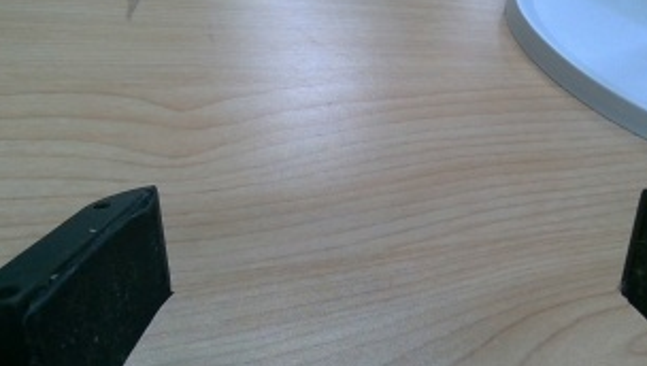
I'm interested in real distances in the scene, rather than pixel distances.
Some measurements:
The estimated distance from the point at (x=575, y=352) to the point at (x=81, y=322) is 12.6 cm.
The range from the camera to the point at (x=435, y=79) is 21.3 cm.
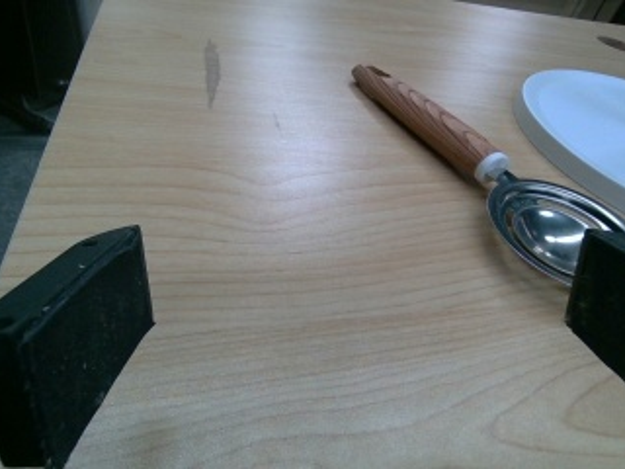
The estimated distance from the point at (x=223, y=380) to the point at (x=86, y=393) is 5.9 cm.
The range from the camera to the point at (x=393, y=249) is 17.5 cm.
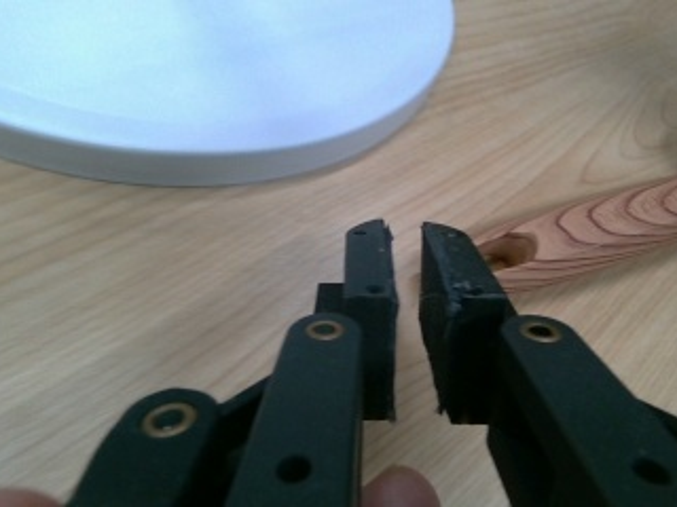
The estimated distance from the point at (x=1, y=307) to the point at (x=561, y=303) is 13.9 cm.
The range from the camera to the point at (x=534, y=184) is 15.5 cm.
